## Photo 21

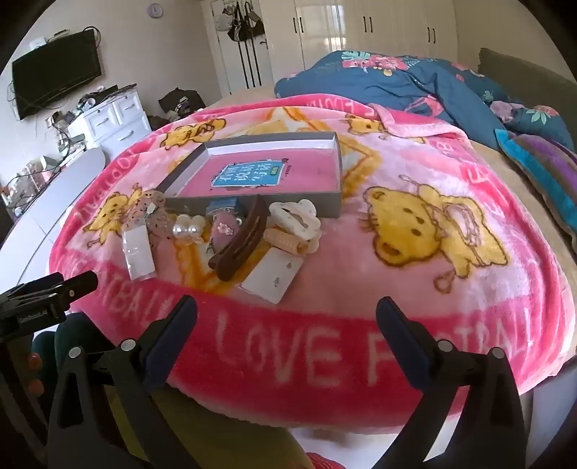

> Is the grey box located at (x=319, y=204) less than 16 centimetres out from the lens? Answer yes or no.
no
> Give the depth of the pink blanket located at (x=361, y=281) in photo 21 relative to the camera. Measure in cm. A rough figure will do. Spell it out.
twenty-one centimetres
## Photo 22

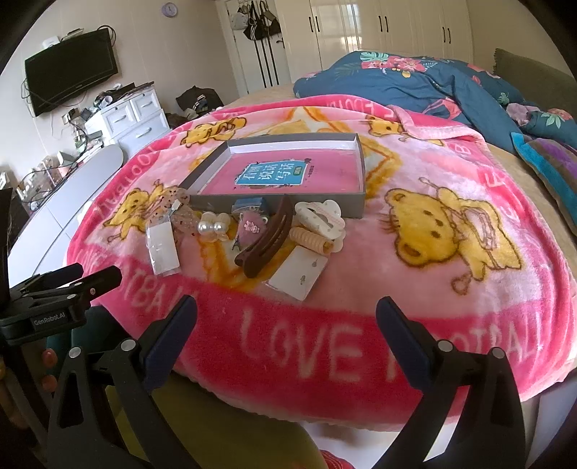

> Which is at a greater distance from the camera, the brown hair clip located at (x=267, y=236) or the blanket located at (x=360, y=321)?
the brown hair clip
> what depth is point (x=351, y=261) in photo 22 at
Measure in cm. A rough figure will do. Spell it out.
twenty-four centimetres
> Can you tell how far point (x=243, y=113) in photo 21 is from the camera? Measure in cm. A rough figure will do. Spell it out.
sixty-six centimetres
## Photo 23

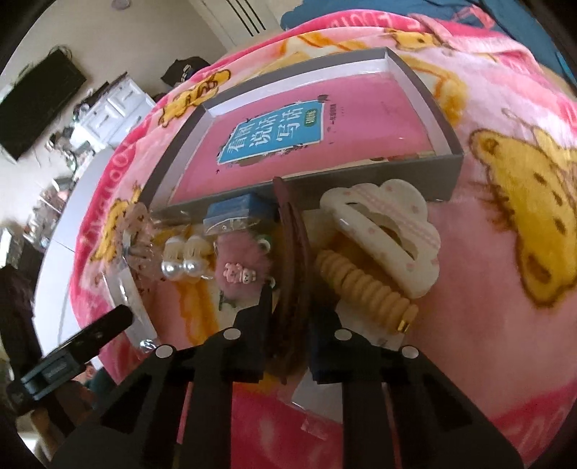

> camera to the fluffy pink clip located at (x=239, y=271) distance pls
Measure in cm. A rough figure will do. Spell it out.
twelve centimetres
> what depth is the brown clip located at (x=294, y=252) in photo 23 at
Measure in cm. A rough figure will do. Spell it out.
eleven centimetres
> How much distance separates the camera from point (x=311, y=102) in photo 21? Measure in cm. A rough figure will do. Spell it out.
sixty centimetres
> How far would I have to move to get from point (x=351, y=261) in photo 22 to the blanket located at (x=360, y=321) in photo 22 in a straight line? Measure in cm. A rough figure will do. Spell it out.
seven centimetres
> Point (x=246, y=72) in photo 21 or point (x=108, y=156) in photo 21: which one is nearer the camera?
point (x=108, y=156) in photo 21
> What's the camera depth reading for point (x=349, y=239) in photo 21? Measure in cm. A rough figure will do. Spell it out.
twenty-six centimetres
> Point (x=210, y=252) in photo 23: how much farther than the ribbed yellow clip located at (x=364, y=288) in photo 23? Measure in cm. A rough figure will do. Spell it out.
seven centimetres
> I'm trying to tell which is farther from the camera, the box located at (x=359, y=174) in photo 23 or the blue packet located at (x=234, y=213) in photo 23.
the blue packet
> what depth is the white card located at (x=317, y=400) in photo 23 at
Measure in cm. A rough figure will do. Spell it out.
nine centimetres
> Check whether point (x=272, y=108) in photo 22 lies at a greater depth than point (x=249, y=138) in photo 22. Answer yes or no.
yes
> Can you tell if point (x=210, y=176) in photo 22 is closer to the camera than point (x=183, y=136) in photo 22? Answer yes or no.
yes
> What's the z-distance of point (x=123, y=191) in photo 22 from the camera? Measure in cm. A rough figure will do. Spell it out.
forty-nine centimetres
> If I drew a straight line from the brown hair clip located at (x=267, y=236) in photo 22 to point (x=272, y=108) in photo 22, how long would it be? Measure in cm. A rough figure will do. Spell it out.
sixty-five centimetres
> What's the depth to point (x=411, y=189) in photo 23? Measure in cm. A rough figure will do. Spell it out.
ten centimetres
